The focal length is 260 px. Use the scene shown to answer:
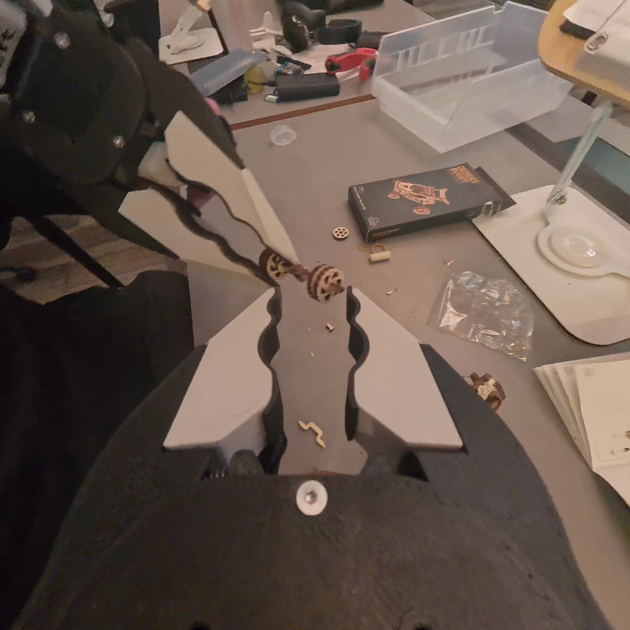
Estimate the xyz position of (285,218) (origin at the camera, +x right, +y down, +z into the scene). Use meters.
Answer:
(-0.044, -0.143, 0.391)

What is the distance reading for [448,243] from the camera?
350 mm

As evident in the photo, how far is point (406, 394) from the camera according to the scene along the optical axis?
0.075 metres

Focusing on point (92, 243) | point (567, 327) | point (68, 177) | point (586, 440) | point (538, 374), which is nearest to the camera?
point (68, 177)

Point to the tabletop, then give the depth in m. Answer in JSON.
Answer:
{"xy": [341, 177], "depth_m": 0.431}

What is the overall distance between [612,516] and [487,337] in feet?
0.522

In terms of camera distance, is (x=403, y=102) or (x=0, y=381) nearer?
(x=0, y=381)

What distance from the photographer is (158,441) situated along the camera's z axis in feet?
0.205

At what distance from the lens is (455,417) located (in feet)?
0.226

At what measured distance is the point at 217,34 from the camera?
2.591ft

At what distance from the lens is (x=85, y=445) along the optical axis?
20.9cm

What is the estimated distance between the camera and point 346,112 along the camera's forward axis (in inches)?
20.83

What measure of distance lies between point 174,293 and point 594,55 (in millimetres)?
481

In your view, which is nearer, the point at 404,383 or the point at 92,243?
the point at 404,383

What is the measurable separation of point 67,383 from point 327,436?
0.231 m

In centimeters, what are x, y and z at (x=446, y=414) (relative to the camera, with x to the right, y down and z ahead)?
(3.5, 2.6, 6.9)

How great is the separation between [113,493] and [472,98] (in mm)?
539

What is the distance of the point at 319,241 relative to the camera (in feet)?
1.198
